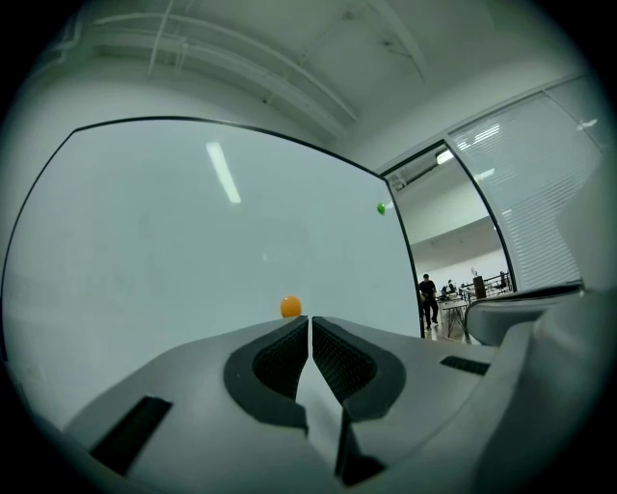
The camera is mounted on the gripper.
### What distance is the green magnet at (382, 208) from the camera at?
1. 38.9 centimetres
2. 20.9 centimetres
1

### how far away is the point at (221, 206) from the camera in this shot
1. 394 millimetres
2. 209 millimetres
2

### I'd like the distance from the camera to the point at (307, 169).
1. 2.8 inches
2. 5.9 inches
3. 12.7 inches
3

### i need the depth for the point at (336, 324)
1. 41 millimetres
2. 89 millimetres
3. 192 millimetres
2

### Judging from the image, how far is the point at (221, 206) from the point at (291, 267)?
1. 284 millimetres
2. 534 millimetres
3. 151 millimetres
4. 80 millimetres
3

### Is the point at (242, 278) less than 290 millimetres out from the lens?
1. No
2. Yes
2

